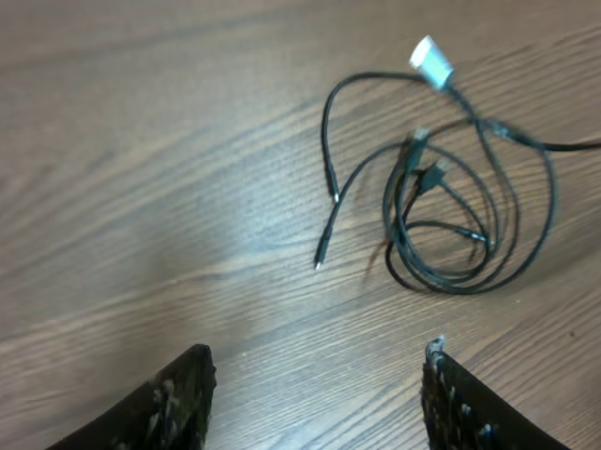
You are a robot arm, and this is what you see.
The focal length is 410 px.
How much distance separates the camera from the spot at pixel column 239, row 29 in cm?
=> 38.1 centimeters
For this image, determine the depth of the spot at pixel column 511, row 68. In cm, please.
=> 43.2 centimeters
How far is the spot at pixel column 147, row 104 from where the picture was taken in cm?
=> 36.1 centimeters
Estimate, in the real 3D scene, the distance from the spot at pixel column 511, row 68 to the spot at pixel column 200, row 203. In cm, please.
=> 36.1 centimeters
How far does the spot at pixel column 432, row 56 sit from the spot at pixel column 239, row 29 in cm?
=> 19.7 centimeters
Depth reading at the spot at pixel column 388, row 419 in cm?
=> 38.2 centimeters
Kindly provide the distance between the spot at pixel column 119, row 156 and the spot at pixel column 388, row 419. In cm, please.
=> 34.2 centimeters
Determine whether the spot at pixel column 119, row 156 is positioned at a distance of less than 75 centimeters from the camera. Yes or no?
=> yes
